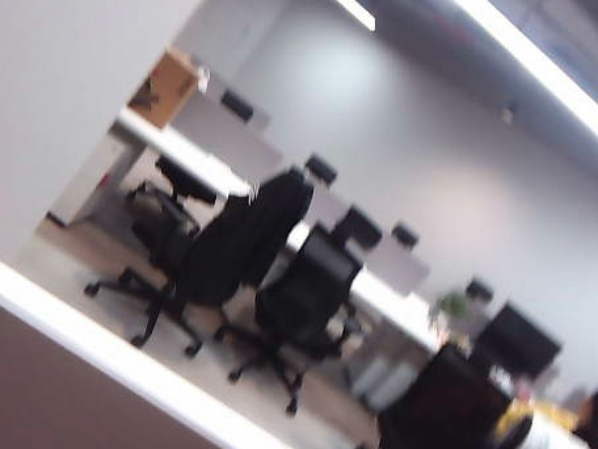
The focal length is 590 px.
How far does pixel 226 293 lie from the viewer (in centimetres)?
298.0

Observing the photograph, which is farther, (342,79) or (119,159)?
(342,79)

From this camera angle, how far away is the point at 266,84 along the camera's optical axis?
5.88 metres

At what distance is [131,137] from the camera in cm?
357.3

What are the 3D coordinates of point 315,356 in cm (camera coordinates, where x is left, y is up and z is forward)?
(-9.6, -76.7, 344.1)

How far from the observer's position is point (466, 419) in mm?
2957

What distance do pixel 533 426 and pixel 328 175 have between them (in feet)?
11.48

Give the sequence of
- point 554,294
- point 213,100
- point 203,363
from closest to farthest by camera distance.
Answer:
point 203,363 → point 213,100 → point 554,294

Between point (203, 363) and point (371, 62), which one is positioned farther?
point (371, 62)

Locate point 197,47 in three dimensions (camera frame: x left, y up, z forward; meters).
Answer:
(1.018, 1.763, 6.043)

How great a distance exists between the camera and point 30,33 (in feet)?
6.25

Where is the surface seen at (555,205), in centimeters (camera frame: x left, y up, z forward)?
(-219.0, 16.0, 515.2)

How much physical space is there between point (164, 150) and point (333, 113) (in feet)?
8.00

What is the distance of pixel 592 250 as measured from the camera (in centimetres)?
501.7

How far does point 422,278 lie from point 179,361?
1969 mm

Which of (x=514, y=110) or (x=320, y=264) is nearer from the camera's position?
(x=320, y=264)

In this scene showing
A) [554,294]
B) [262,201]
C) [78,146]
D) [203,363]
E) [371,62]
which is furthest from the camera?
[371,62]

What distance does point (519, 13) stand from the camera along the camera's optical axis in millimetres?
4008

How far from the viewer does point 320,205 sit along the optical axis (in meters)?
3.96

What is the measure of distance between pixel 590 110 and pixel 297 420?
2.66 m

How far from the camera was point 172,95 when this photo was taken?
368.7 centimetres

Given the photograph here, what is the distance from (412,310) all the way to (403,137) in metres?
1.89

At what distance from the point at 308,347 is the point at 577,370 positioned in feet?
8.68
